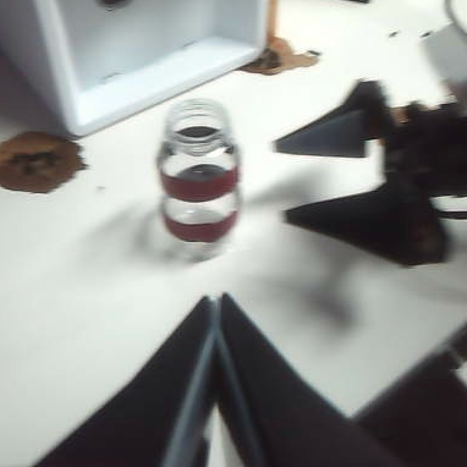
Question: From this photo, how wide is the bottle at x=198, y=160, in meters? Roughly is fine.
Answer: 0.06 meters

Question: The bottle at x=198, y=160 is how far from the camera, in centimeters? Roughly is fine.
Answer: 38 centimeters

